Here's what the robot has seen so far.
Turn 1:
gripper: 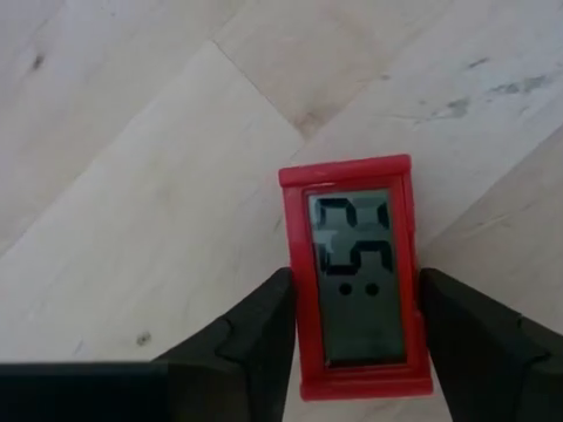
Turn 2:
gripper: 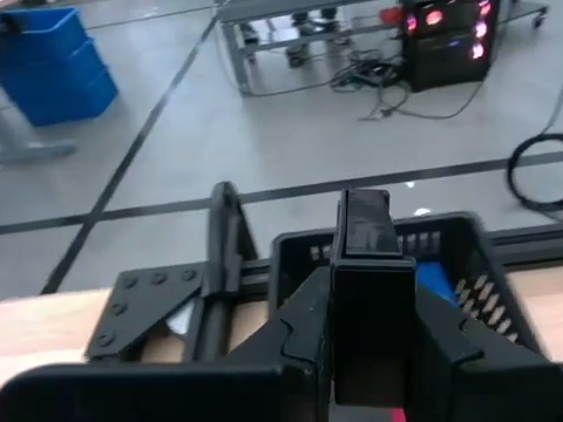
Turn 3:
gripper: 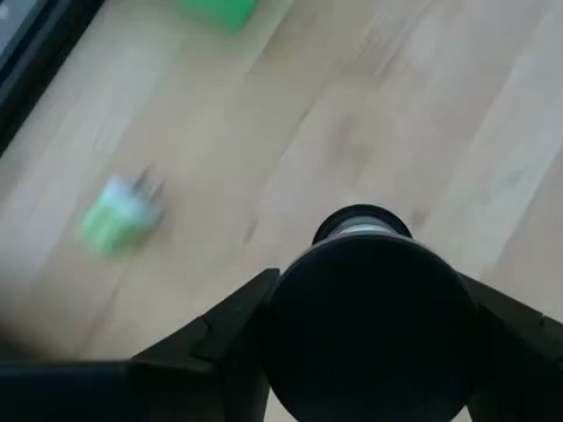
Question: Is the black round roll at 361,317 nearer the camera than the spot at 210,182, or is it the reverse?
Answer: the black round roll at 361,317

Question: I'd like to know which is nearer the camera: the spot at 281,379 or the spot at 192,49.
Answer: the spot at 281,379

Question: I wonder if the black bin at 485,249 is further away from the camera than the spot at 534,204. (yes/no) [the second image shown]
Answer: no

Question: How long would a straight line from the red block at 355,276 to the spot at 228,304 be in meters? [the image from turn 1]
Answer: approx. 0.044 meters

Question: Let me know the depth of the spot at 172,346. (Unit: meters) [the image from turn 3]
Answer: approx. 0.065 meters

